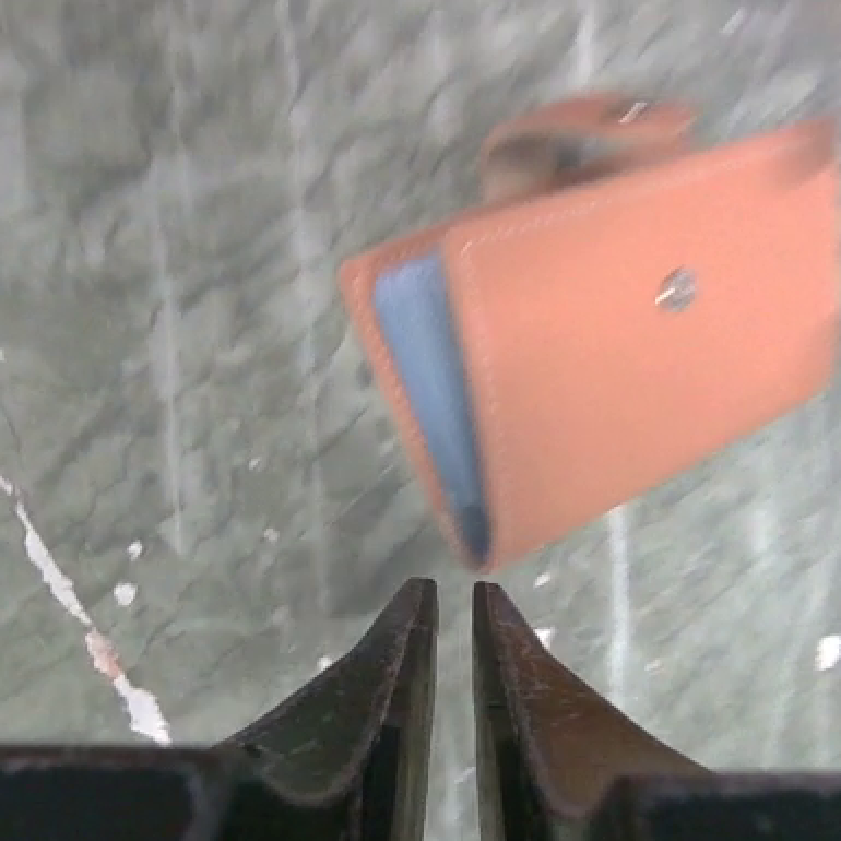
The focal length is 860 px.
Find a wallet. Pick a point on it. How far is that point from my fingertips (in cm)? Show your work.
Where the fingertips would meet: at (467, 600), depth ≈ 14.9 cm
Wallet: at (577, 335), depth ≈ 16.6 cm
Forward = object depth - fingertip depth = 16.6 - 14.9 = 1.7 cm
Right of the fingertips ≈ 2.1 cm
Down from the fingertips ≈ -4.9 cm
Total distance = sqrt(forward^2 + right^2 + down^2) = sqrt(1.7^2 + 2.1^2 + (-4.9)^2) = 5.6 cm
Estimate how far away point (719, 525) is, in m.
0.24
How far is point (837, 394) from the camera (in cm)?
25.4
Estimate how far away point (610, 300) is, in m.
0.17
